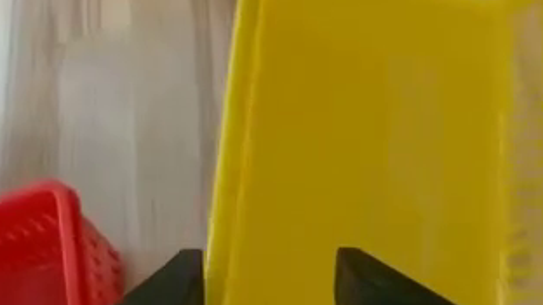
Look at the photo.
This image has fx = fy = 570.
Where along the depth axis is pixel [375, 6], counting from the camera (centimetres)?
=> Roughly 22.5 centimetres
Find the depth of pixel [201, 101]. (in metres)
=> Roughly 0.271 metres
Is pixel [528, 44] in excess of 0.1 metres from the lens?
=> Yes
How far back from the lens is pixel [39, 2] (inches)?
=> Roughly 12.5 inches
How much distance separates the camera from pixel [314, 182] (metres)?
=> Roughly 0.199 metres
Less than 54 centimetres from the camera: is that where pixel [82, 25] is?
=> Yes
